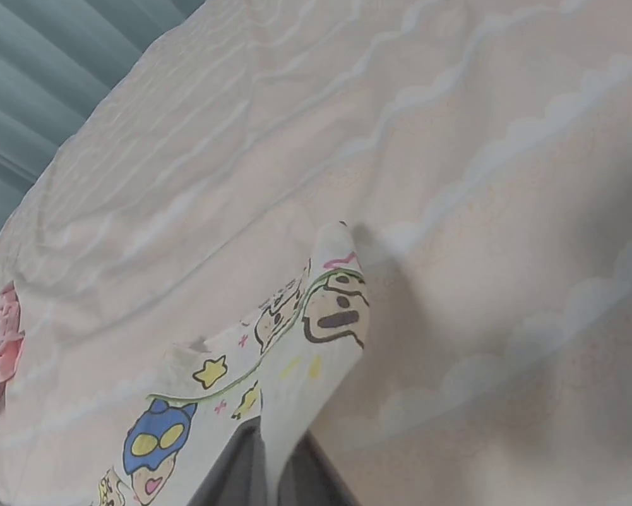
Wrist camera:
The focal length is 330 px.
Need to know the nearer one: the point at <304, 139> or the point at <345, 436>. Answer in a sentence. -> The point at <345, 436> is closer to the camera.
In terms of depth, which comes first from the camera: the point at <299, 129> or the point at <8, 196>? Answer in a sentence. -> The point at <299, 129> is nearer.
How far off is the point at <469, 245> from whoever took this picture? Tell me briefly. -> 5.6 in.
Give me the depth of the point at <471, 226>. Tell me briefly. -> Close to 5.7 in.
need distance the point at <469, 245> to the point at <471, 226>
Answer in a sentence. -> My estimate is 0.4 in.
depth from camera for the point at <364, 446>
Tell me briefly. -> 5.0 in.
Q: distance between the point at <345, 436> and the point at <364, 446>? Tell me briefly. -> Just about 0.4 in.
